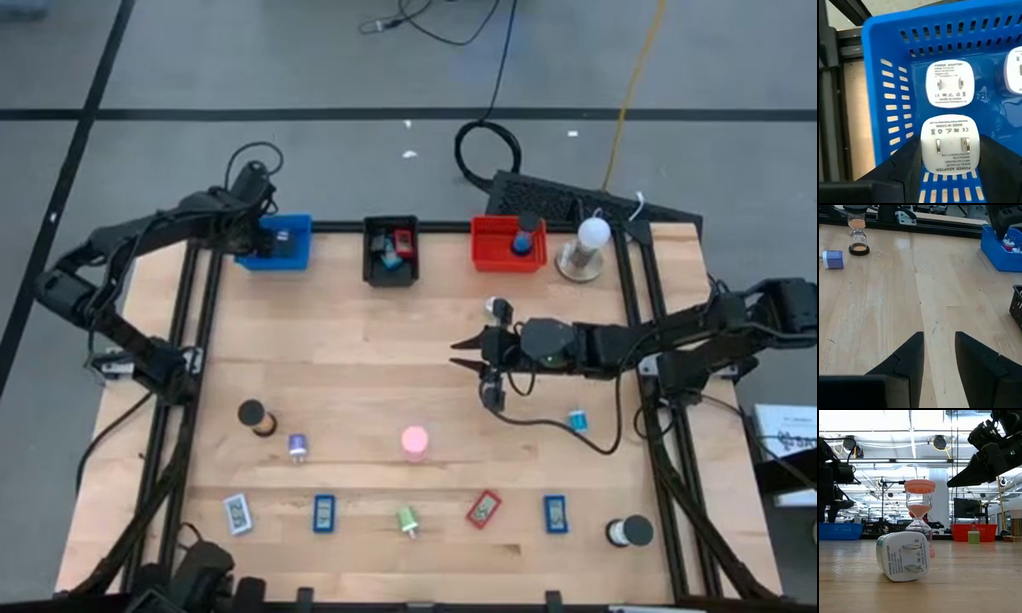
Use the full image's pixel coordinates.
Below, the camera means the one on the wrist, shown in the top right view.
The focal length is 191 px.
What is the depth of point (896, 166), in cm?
6.8
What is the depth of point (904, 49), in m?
0.13
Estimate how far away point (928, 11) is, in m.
0.10
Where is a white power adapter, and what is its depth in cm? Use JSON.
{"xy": [949, 146], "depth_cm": 9.5}
